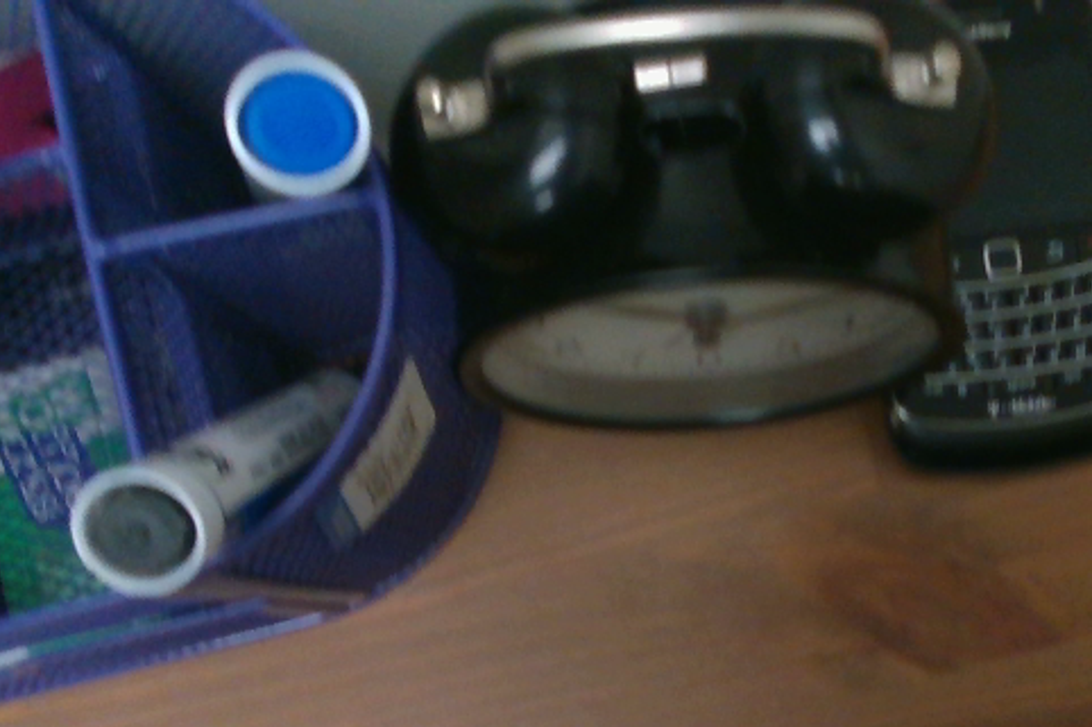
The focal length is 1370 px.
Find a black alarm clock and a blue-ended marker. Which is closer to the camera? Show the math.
Black alarm clock: pixel (683, 204), depth ≈ 21.2 cm
Blue-ended marker: pixel (295, 114), depth ≈ 17.5 cm
Comparison: 17.5 < 21.2
Closer to the camera: blue-ended marker
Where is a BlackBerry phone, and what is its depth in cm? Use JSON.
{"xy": [1045, 379], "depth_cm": 29.7}
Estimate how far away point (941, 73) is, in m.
0.202
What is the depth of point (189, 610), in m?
0.230
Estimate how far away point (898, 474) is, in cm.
30.7
